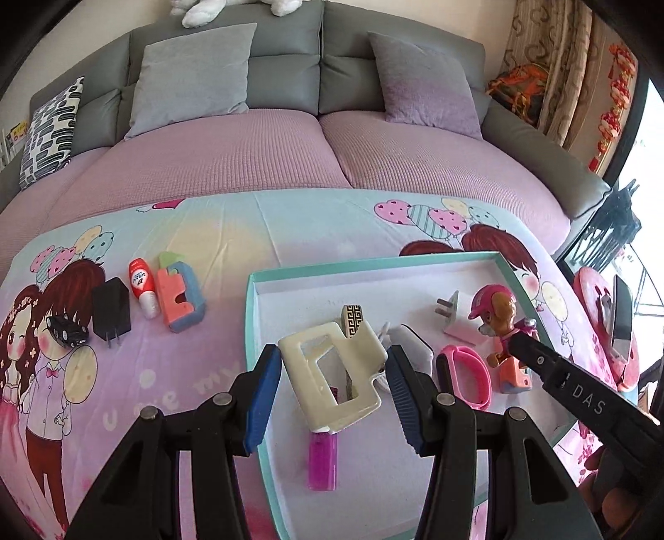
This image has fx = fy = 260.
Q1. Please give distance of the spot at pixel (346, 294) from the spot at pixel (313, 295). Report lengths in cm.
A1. Estimated: 3.1 cm.

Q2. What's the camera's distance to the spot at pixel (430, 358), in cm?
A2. The spot at pixel (430, 358) sits about 17.9 cm away.

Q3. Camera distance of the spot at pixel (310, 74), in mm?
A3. About 663 mm.

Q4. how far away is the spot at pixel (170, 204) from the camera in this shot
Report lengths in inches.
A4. Depth: 12.1 in.

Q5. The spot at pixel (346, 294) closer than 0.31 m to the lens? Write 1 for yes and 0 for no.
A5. 1

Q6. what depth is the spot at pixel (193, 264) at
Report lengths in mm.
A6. Somewhere near 247 mm.

